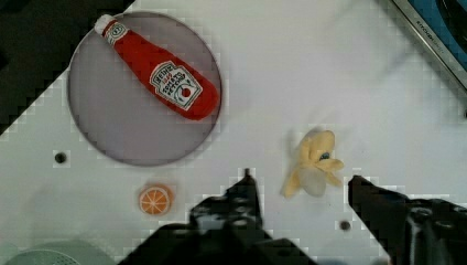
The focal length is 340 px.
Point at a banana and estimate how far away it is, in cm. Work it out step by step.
Position in the image: (313, 162)
Endpoints: (300, 141), (318, 195)
Span in the image = √((318 - 300)² + (195 - 141)²) = 57 px
Physical span ≈ 9.6 cm
Distance = focal length × physical span / span in the image = 340 × 9.6 / 57 = 57.3 cm
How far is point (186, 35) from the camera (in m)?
0.56
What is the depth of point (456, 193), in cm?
58.1
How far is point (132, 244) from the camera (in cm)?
55.2
